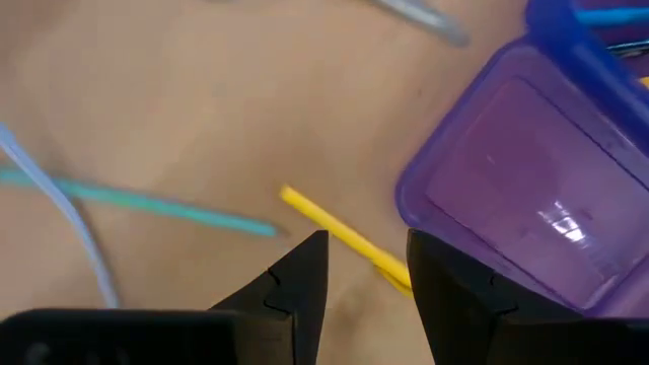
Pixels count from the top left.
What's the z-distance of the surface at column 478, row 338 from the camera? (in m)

roughly 0.062 m

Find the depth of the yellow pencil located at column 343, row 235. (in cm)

roughly 22.3 cm

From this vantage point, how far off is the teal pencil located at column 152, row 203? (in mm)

roughly 202 mm

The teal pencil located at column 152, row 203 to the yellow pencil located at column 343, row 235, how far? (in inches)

roughly 4.8 in

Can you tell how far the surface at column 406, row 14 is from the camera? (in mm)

roughly 213 mm

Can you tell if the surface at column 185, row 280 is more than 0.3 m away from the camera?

no

